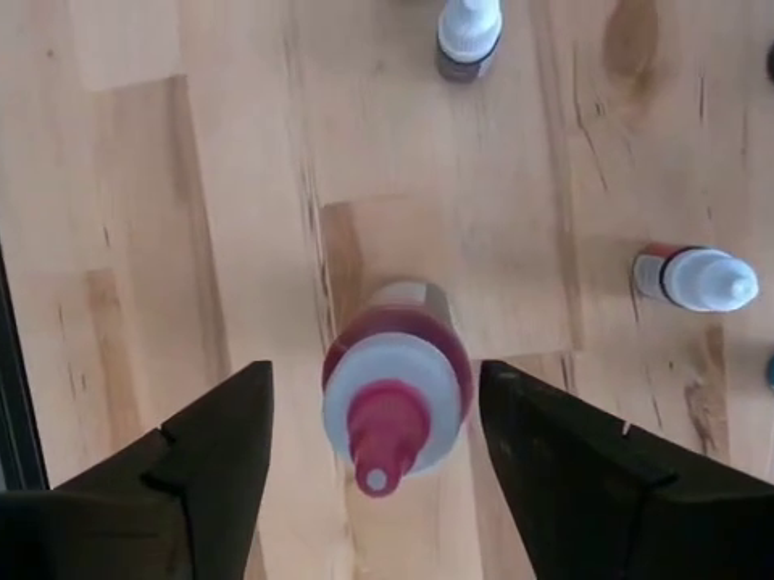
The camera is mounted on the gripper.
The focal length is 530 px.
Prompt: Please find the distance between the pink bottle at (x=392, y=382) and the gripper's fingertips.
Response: 1.3cm

